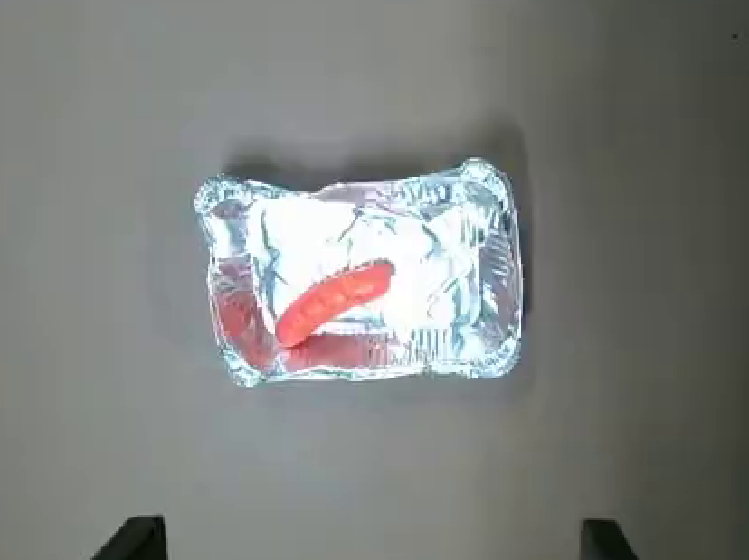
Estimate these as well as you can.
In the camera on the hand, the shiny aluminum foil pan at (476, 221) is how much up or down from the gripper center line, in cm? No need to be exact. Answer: up 6
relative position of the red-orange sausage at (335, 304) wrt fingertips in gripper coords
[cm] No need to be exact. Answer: left 6, then up 0, then forward 38
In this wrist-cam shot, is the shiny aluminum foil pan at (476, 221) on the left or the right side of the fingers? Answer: right
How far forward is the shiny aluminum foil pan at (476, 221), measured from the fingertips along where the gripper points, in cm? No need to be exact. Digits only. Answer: 37
